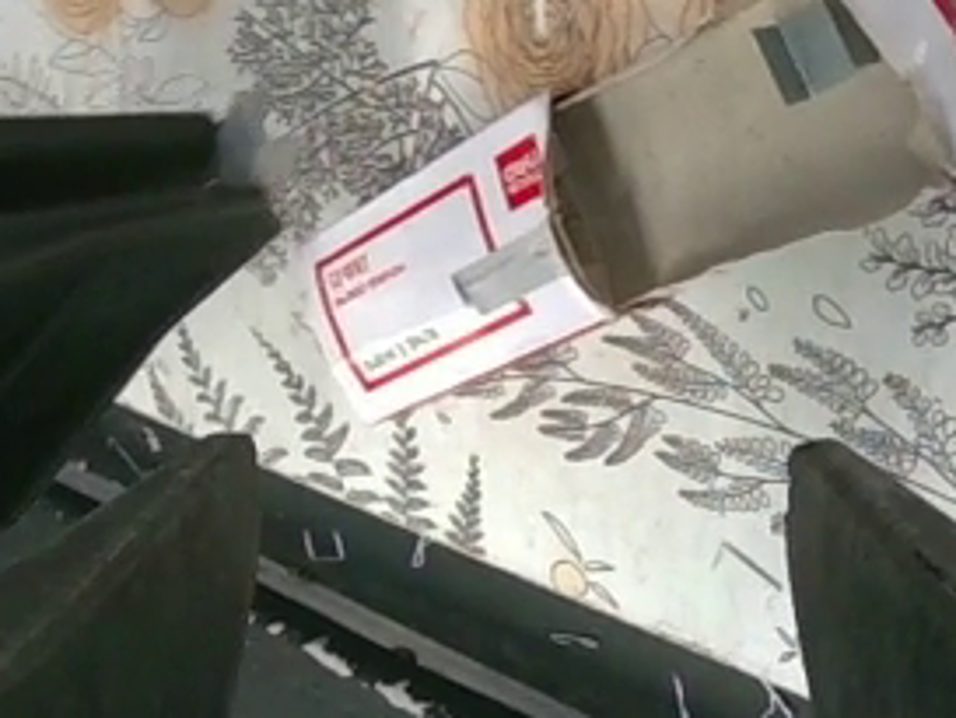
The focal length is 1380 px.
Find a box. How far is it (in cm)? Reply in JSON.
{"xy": [807, 113], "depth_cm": 19.8}
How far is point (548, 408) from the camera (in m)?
0.255
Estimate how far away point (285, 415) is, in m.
0.309
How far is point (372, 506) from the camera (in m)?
0.295
